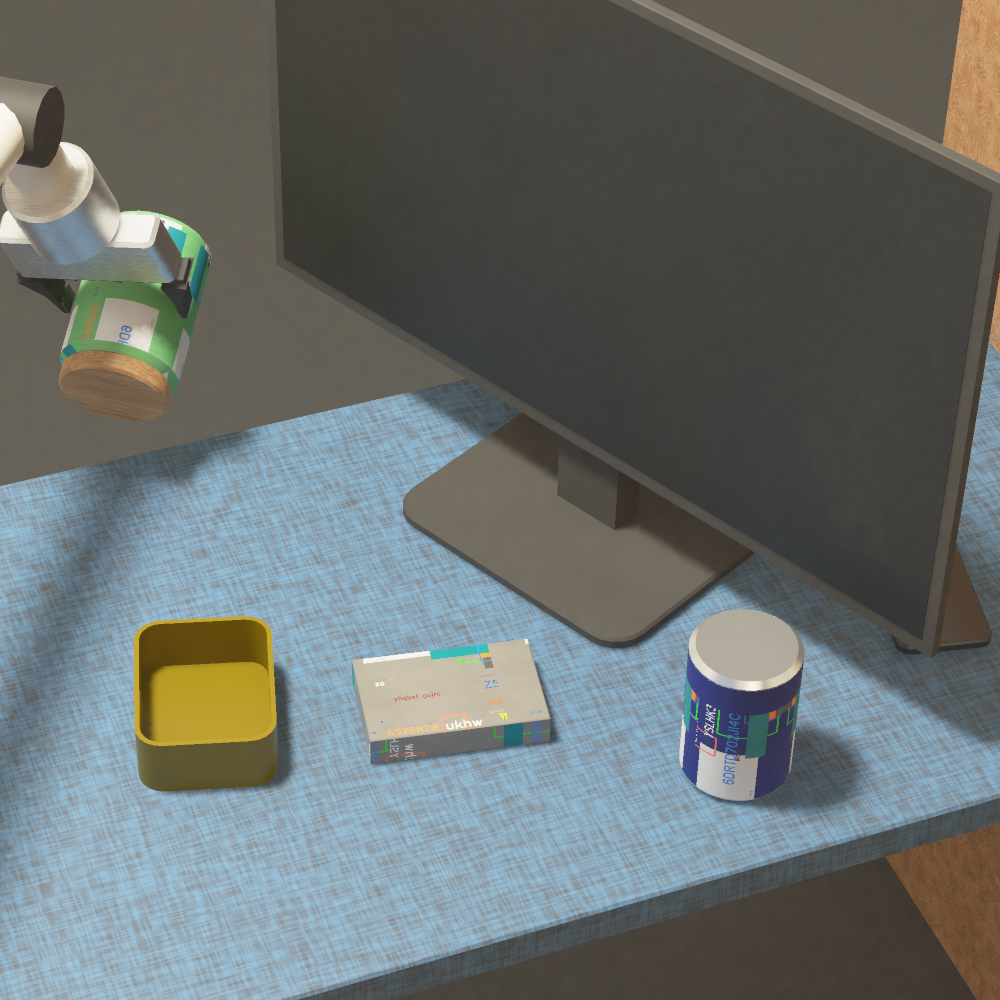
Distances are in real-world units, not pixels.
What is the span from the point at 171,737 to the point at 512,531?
30.3 centimetres

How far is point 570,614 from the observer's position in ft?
6.87

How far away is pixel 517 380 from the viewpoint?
84.02 inches

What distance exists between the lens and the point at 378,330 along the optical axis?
132.12 inches

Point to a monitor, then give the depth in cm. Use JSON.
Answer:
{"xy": [648, 297], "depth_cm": 198.9}

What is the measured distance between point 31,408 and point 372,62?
1.26 metres

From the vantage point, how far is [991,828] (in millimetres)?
2550

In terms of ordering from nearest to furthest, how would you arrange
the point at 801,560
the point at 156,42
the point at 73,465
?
the point at 801,560 < the point at 73,465 < the point at 156,42

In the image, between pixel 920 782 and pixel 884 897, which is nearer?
pixel 920 782

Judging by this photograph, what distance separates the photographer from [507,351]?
2125 millimetres

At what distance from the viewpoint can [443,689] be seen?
201.8 centimetres

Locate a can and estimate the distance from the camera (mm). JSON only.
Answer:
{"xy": [740, 704], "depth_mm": 1914}

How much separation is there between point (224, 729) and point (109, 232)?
347 millimetres

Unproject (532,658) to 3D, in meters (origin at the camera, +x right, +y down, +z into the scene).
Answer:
(0.022, 0.107, 2.042)

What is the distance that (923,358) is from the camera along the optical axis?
1837mm

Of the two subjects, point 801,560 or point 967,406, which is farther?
point 801,560

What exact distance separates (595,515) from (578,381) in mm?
123

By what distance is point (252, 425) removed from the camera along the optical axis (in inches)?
127.15

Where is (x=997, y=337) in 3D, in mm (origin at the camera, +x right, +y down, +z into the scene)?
(383, -125, 2330)
